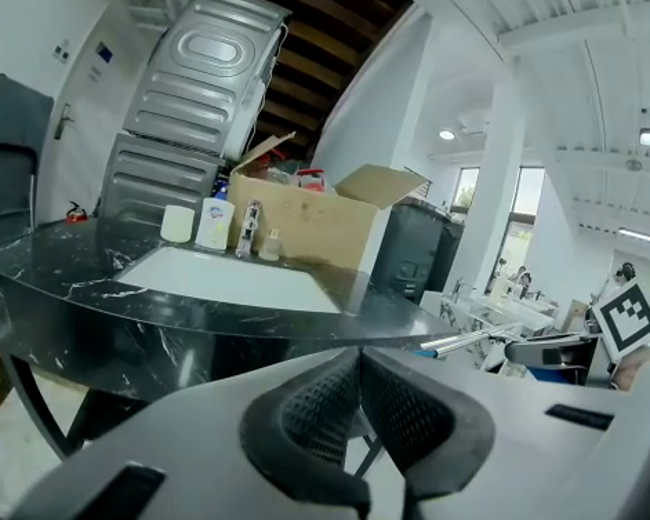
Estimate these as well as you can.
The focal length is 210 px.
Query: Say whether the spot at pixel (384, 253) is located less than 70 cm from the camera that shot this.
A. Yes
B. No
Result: B
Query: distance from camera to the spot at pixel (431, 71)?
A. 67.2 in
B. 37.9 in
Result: B
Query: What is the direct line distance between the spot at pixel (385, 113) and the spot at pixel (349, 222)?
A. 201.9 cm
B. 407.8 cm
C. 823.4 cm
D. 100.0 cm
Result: D
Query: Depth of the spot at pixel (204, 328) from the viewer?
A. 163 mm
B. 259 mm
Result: B
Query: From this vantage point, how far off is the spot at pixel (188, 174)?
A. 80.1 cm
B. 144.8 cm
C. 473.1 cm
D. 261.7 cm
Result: A
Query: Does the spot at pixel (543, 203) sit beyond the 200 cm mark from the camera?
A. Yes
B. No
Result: A
